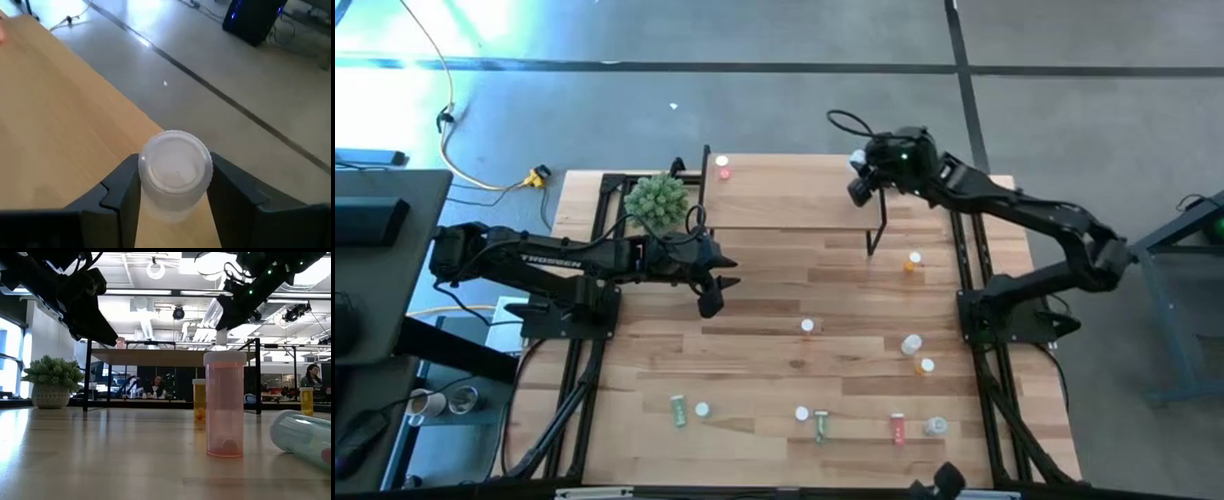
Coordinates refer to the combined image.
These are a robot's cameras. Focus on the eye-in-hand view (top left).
> What's the camera's distance to the white cap near [175, 165]? Measure in centimeters. Leave out the unit.
9.1
> Jaw opening for the white cap near [175, 165]? Measure in centimeters. Leave out the unit.
3.1
